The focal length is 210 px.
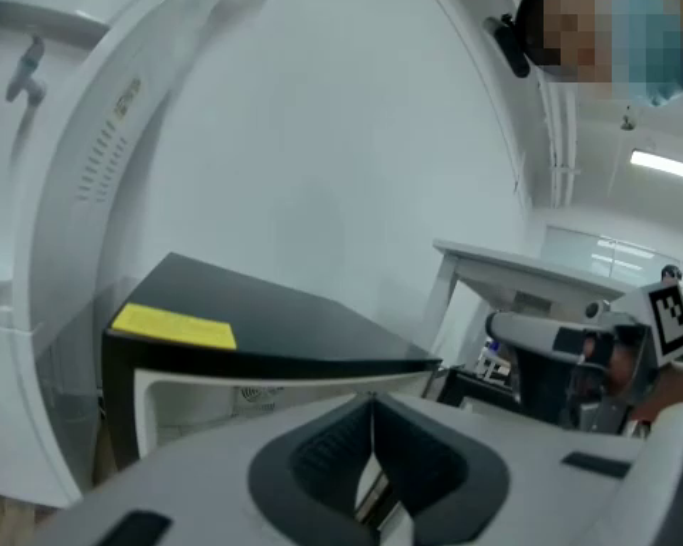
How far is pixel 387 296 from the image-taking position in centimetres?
89.0

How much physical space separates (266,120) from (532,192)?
390.4cm

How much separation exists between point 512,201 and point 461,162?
1.395 m

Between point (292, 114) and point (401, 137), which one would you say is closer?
point (292, 114)

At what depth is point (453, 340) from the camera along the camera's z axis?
1540 mm

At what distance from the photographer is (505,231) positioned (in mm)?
1810

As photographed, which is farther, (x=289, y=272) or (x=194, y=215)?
(x=289, y=272)

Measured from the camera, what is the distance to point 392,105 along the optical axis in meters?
0.678

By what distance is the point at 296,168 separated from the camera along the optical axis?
554mm

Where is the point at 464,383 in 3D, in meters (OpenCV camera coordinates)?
(0.191, 0.176, 0.278)

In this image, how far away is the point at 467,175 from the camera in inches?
43.44

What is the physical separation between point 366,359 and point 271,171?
19.84 inches

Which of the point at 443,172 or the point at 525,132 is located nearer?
the point at 443,172

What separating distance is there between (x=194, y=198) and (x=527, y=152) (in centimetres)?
336.8

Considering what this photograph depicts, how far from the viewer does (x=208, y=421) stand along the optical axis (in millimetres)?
318

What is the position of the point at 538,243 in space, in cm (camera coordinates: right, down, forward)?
(306.3, -52.5, 253.5)

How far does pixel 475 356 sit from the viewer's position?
31.74 inches
